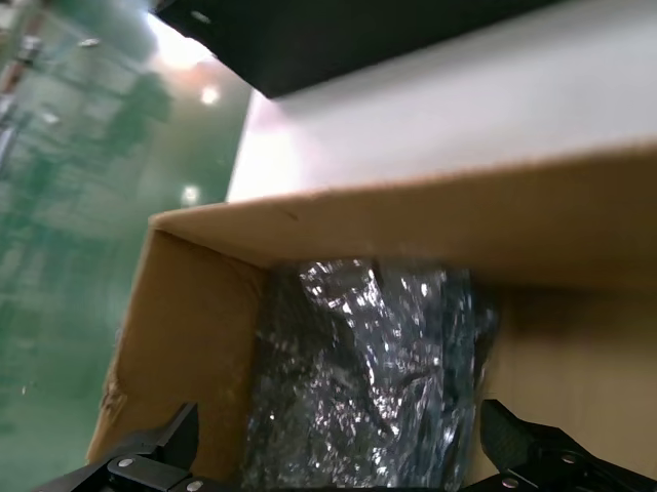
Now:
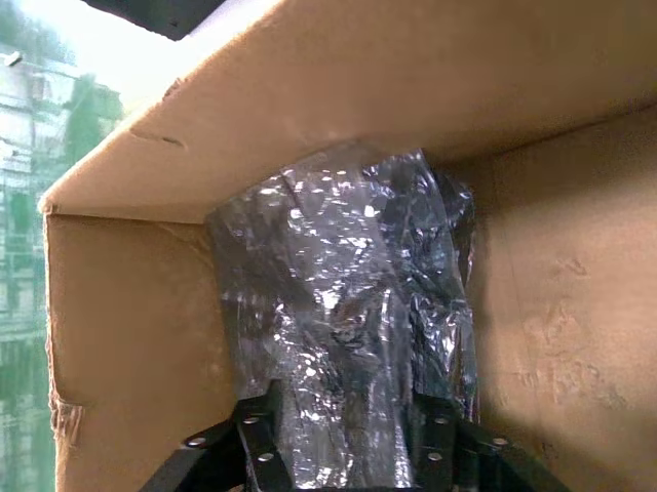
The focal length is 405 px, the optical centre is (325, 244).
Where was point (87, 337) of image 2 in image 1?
[148, 338]
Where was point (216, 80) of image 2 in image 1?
[355, 197]
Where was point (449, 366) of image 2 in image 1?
[443, 454]
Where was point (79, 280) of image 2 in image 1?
[158, 288]
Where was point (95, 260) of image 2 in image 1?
[174, 275]
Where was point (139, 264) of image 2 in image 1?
[203, 287]
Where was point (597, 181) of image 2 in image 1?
[598, 338]
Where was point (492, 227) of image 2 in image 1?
[504, 346]
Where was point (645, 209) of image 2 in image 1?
[631, 372]
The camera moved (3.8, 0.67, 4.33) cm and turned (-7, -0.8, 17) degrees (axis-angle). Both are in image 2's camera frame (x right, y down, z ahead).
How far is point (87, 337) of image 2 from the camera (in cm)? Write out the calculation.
Same point in image 1: (148, 338)
Lens distortion: small
With the camera's turn undone = (148, 338) rotated by (7, 0.8, -17) degrees = (186, 332)
Parallax in x = 186 - 87 = 99 px
Pixels from centre = 186 - 325 = -139 px
Depth = (focal length * move right - pixels from centre * move ahead) / parallax = (405 * 3.8 - (-139) * 4.33) / 99 = (1539 - (-601.87)) / 99 = 2140.87 / 99 = 21.6 cm
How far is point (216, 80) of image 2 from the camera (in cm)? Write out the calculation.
Same point in image 1: (355, 197)
Lens distortion: small
With the camera's turn undone = (355, 197) rotated by (7, 0.8, -17) degrees = (339, 139)
Parallax in x = 339 - 216 = 123 px
Pixels from centre = 339 - 325 = 14 px
Depth = (focal length * move right - pixels from centre * move ahead) / parallax = (405 * 3.8 - 14 * 4.33) / 123 = (1539 - 60.62) / 123 = 1478.38 / 123 = 12.0 cm
